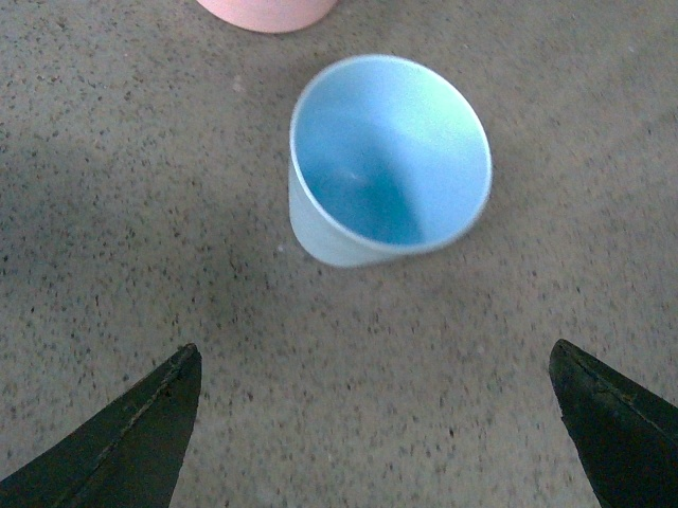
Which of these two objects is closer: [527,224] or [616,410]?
[616,410]

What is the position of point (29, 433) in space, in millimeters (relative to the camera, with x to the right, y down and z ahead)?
(-127, 71, 171)

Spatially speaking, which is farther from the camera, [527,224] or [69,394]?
[527,224]

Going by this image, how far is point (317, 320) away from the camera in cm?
21.1

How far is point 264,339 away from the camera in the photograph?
7.98 inches

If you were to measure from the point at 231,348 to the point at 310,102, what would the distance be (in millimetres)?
116

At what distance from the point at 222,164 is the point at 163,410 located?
6.34 inches

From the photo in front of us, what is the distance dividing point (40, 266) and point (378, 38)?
0.739ft

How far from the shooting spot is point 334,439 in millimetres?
199

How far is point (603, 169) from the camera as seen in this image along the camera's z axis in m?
0.283

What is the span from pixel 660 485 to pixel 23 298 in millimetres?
222

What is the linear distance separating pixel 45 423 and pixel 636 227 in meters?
0.349

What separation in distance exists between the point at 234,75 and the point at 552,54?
225 mm

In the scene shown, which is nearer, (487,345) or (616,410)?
(616,410)

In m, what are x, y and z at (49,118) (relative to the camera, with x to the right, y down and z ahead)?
(-0.141, -0.068, 0.202)

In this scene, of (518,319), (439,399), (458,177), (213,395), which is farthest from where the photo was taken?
(518,319)

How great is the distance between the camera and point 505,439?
22.1cm

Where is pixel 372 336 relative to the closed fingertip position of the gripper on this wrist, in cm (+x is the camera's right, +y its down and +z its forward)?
(0.9, 1.7, 11.6)

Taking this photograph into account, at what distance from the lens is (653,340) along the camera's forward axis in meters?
0.260

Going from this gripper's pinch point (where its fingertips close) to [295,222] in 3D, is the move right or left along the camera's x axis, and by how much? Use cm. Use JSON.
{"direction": "left", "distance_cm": 2.9}

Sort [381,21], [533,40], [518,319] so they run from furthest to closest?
[533,40] → [381,21] → [518,319]

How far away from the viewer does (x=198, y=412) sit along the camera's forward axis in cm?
18.8

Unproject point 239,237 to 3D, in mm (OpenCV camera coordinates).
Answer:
(-50, -11, 211)

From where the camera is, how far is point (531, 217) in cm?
25.9

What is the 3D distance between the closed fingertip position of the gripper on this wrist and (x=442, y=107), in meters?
0.111

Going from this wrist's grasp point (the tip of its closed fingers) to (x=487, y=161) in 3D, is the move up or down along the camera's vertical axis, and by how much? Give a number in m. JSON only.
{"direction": "up", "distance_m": 0.059}

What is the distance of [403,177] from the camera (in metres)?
0.201
